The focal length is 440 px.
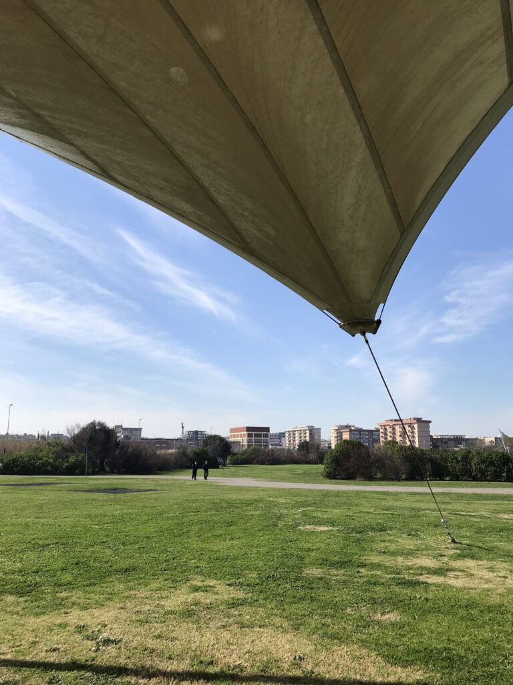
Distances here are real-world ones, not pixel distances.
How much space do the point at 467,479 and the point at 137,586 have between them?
21559 millimetres

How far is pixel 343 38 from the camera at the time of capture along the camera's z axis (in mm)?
2420

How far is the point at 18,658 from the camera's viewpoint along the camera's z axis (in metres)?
3.93

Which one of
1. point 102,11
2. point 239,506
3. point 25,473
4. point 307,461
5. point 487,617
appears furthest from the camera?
point 307,461

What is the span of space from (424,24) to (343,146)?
100cm

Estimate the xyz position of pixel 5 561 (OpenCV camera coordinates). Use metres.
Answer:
(-3.97, 3.45, 7.00)

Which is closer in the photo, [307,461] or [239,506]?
[239,506]

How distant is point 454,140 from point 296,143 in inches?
45.3

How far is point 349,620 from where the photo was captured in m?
4.78

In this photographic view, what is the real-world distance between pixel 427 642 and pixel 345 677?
113 centimetres

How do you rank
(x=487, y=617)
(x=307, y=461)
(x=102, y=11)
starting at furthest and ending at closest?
(x=307, y=461) → (x=487, y=617) → (x=102, y=11)

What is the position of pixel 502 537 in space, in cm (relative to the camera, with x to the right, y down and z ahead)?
(493, 390, 888)

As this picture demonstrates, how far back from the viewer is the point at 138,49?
8.43ft

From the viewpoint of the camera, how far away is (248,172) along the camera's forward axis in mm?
3703

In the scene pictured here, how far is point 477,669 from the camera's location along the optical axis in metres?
3.77

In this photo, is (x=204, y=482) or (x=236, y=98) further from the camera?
(x=204, y=482)

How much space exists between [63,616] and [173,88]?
5.31 meters

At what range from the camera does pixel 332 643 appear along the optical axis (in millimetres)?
4262

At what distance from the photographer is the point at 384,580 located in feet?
20.0

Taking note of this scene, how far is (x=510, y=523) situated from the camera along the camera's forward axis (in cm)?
1038

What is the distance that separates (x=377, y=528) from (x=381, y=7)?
964 cm

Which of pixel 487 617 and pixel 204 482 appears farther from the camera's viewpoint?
pixel 204 482

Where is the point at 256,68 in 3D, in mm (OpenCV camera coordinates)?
(2, -1663, 2695)
